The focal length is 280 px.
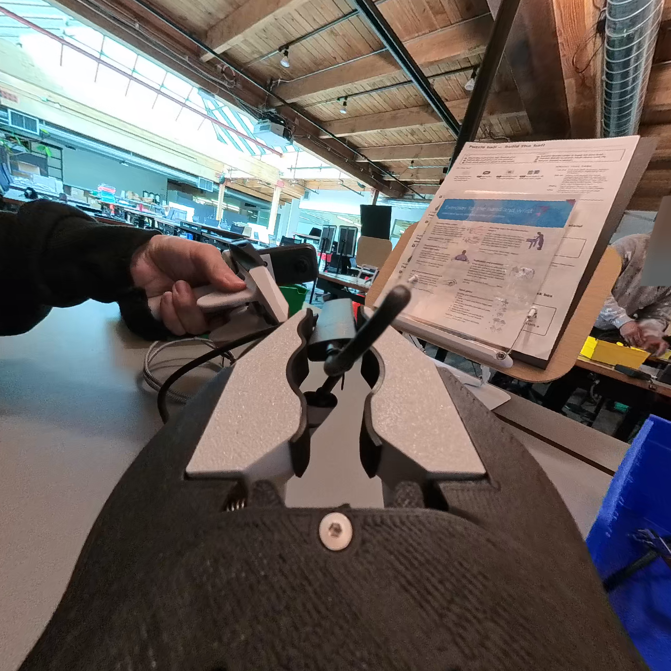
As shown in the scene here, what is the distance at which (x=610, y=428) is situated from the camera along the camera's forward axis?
2290 millimetres

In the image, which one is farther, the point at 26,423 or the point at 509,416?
the point at 509,416

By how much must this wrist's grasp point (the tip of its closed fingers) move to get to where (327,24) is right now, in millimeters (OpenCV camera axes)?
(-94, -3693, 3201)

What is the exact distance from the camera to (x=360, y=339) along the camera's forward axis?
92 millimetres

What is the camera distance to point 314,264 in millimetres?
332

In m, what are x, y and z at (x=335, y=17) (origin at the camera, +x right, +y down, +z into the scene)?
(0.002, -3.644, 3.224)

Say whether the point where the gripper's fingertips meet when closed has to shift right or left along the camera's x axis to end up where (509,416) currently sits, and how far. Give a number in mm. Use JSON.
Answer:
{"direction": "right", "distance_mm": 285}

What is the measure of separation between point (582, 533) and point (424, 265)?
1.370 ft

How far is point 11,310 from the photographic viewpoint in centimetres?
25.6

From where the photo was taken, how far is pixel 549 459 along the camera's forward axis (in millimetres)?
362

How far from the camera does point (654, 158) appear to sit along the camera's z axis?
387.9 centimetres

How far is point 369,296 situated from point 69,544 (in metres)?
0.496

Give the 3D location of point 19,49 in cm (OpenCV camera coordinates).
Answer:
(-461.8, -418.9, 411.7)

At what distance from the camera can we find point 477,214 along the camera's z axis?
51.8 cm

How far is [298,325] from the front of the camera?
11.5cm

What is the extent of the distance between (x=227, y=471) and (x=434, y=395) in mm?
58

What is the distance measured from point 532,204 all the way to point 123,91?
277.89 inches

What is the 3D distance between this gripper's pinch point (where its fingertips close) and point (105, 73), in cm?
719.3

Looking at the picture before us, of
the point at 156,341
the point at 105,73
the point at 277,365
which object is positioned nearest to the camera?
the point at 277,365

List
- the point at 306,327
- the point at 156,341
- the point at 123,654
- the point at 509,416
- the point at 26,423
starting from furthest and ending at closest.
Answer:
the point at 509,416, the point at 156,341, the point at 26,423, the point at 306,327, the point at 123,654

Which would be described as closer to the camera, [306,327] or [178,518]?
[178,518]

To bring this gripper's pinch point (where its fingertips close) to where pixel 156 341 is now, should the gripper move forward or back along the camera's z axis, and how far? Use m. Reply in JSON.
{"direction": "forward", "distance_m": 0.250}

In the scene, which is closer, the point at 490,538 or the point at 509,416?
the point at 490,538

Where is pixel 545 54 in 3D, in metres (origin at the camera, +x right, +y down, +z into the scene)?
(1.727, -2.311, 2.317)

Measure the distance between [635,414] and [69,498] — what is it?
6.786 feet

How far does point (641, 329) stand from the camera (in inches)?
56.00
